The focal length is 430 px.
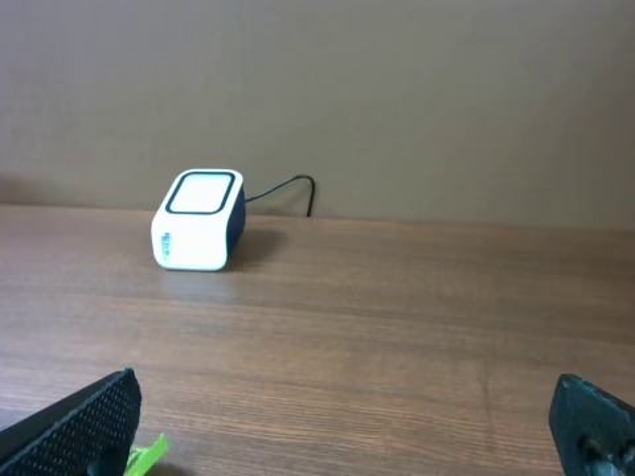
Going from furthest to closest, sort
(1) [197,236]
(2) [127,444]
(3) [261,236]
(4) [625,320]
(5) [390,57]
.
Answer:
(3) [261,236], (5) [390,57], (1) [197,236], (4) [625,320], (2) [127,444]

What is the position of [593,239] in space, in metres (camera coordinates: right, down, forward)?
(0.367, 0.003, 0.544)

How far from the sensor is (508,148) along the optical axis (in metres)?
0.553

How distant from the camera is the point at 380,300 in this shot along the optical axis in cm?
44.3

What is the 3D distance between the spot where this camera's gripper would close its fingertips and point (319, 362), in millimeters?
278

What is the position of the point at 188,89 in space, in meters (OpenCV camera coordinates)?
(-0.176, -0.204, 0.599)

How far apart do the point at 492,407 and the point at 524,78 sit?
0.402 metres

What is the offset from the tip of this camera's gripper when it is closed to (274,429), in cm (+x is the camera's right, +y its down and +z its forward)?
(-3.6, 10.1, 21.2)

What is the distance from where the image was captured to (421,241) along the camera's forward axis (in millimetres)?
558

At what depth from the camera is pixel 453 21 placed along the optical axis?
0.500 m

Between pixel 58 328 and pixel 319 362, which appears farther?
pixel 58 328

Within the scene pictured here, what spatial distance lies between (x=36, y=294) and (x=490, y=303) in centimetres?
48.4

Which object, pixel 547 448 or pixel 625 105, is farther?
pixel 625 105

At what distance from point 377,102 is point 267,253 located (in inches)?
9.55

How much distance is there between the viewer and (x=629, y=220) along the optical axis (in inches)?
22.21

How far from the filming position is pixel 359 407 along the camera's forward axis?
1.047 feet

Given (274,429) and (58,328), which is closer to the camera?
(274,429)

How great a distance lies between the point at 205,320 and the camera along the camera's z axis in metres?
0.426

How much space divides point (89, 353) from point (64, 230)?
0.307m

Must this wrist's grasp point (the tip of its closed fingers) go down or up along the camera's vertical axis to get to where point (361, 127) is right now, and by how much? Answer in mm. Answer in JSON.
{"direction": "up", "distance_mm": 184}

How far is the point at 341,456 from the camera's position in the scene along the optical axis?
282mm

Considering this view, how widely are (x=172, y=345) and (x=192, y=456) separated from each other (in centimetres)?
12.3

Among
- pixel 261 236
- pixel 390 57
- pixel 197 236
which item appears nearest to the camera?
pixel 197 236

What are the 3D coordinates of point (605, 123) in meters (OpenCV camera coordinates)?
(0.364, -0.145, 0.516)

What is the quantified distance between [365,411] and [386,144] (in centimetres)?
37.4

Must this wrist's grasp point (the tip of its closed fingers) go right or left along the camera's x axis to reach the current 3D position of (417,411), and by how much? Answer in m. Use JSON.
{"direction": "right", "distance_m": 0.068}

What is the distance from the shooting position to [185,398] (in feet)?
1.101
